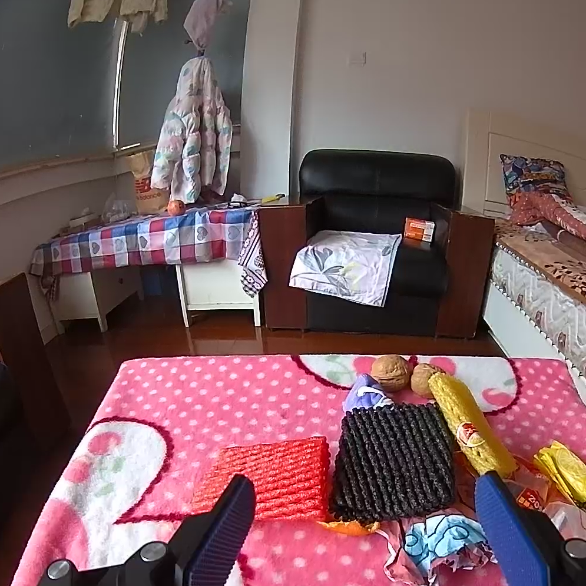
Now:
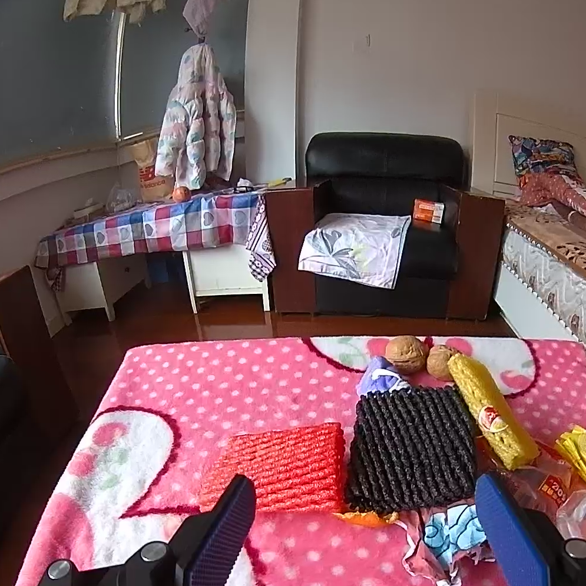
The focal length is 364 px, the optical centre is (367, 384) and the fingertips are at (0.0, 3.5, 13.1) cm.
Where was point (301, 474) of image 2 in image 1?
[288, 485]
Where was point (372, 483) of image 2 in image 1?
[355, 494]
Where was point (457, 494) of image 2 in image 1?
[435, 505]
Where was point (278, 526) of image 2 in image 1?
[267, 534]
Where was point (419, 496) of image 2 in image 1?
[399, 506]
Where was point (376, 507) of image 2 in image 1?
[358, 517]
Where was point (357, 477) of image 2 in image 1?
[341, 488]
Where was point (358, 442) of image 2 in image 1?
[343, 455]
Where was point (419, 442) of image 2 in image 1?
[400, 456]
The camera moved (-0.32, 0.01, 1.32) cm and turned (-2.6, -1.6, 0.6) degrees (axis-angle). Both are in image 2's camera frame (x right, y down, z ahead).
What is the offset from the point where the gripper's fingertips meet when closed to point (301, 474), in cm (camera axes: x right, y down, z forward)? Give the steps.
In image 1: (288, 485)
Lens distortion: small
Corrected for the turn = (288, 485) rotated by (2.6, 1.6, -0.6) degrees = (300, 468)
Shift in y = 468 - 474 = -6 px, too small to triangulate
Depth by eye ≈ 20.0 cm
Right of the camera ≈ -3.8 cm
Down from the camera ≈ 5.1 cm
Offset = (right, down, depth) - fingertips = (-3.8, 5.1, 20.0) - (0.0, 3.5, 13.1) = (-3.8, 1.6, 6.9) cm
Between the fingers? no
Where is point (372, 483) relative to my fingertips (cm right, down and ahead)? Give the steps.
In image 1: (355, 494)
Lens distortion: small
Corrected for the turn = (355, 494) rotated by (2.6, 1.6, -0.6) degrees = (366, 476)
Shift in y = 476 - 483 = -7 px, too small to triangulate
Depth by eye ≈ 20.2 cm
Right of the camera = (x - centre x) · depth / focal length = (372 - 367) · 20.2 / 364 = 0.3 cm
Down from the camera = (y - centre y) · depth / focal length = (483 - 384) · 20.2 / 364 = 5.5 cm
Offset = (right, down, depth) - fingertips = (0.3, 5.5, 20.2) - (0.0, 3.5, 13.1) = (0.3, 2.0, 7.1) cm
Between the fingers? no
